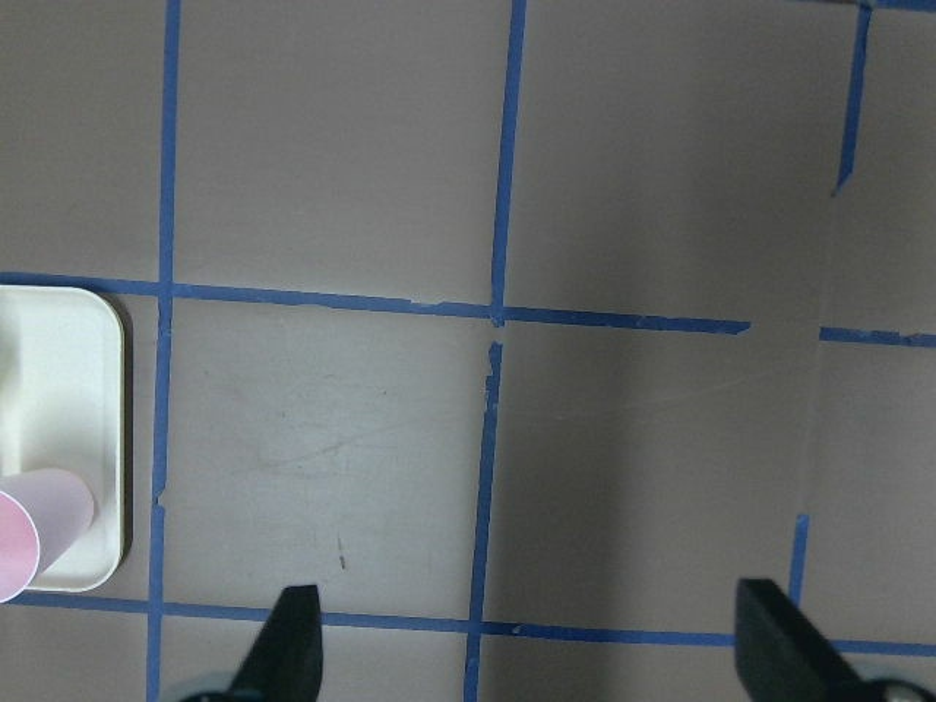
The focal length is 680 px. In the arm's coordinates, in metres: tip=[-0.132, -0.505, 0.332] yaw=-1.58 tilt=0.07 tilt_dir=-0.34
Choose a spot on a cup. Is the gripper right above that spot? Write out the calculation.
Cup: at (47, 503)
Going straight down, the gripper lands at: (483, 409)
Offset right in the picture: about -0.288 m
Offset up in the picture: about -0.047 m
Picture right, in the arm's axes = (cos(yaw), sin(yaw)) = (cos(-1.58), sin(-1.58)) = (-0.009, -1.000)
Picture up, in the arm's axes = (-sin(yaw), cos(yaw)) = (1.000, -0.009)
Move = offset right * picture right + offset up * picture up = -0.288 * (-0.009, -1.000) + (-0.047) * (1.000, -0.009) = (-0.044, 0.288) m
Target = tip + move = (-0.132, -0.505) + (-0.044, 0.288) = (-0.176, -0.217) m
Distance to move = sqrt((-0.044)^2 + 0.288^2) = 0.291 m
Lined up (within 0.02 m)? 0.291 >= 0.02, so no
